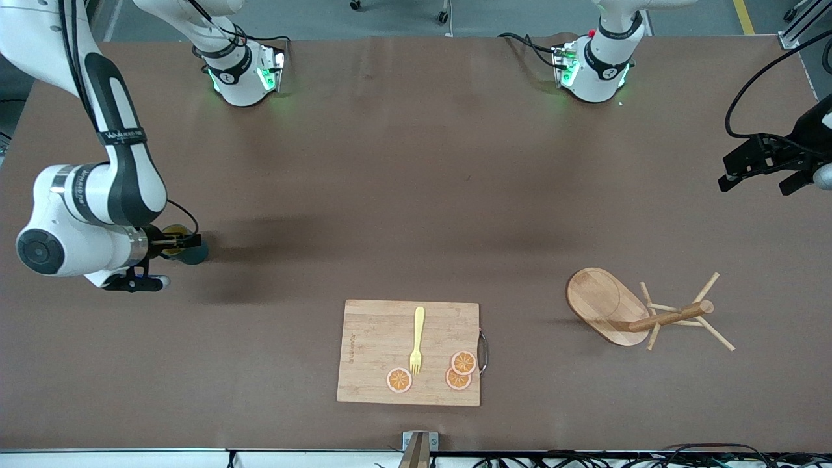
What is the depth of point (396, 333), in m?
1.033
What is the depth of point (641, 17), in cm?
104.3
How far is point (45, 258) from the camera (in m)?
0.618
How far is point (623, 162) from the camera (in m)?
1.209
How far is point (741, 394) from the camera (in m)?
0.980
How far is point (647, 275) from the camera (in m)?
1.088
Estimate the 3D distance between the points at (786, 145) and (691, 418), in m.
0.701
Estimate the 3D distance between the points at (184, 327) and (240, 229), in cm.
28.2
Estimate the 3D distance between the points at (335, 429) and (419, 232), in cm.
51.7
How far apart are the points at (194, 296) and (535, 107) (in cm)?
107.9
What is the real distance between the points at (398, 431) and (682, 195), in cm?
96.3
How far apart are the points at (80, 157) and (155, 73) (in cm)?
33.7
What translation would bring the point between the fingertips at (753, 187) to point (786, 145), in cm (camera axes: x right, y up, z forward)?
-3.3, 4.1, -9.6
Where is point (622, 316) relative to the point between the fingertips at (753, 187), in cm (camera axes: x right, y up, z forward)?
0.5, -26.9, 41.1
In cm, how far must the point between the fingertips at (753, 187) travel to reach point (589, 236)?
50.1
